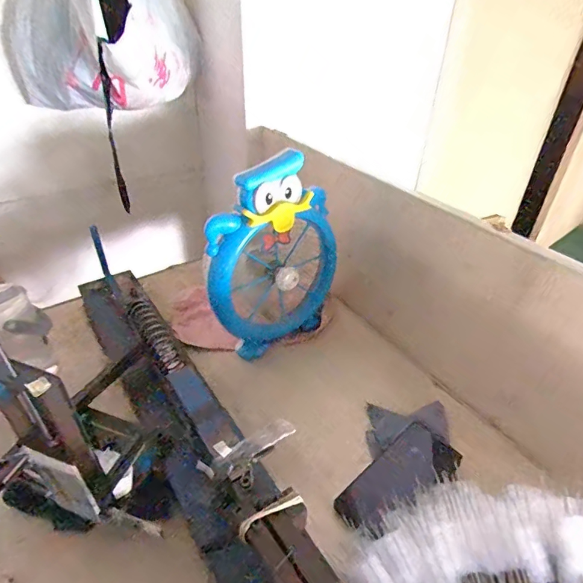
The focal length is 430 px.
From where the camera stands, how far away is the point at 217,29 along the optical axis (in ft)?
3.345

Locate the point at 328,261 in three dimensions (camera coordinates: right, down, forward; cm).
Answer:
(6.3, -5.1, 73.8)

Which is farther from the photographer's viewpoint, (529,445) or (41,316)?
(41,316)

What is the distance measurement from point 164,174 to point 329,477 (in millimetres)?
972

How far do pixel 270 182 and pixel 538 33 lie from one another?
5.578 ft

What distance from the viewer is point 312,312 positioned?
0.755 meters

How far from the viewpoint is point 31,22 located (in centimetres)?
77.3

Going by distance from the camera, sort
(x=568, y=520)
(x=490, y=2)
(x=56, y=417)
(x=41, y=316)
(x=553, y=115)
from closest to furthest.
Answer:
(x=568, y=520) → (x=56, y=417) → (x=41, y=316) → (x=490, y=2) → (x=553, y=115)

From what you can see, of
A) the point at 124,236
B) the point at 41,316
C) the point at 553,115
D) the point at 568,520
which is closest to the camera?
the point at 568,520

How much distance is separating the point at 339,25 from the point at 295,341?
0.787 meters

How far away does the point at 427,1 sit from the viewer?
1.223 metres

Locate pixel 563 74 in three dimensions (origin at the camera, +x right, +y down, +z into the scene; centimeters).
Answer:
(113.8, -90.9, 181.0)

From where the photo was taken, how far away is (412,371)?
68.8cm

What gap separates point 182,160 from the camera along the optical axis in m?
1.238

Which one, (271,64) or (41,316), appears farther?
(271,64)

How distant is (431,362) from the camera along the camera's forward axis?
2.217 feet

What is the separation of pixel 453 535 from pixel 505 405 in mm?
259

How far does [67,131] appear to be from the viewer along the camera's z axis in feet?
3.385

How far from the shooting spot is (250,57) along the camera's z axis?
0.822 meters

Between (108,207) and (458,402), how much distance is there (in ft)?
3.365

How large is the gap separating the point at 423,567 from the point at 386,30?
4.041 feet

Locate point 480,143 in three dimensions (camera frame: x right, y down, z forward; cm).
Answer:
(84.2, -66.2, 192.8)

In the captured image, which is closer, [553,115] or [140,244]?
[140,244]
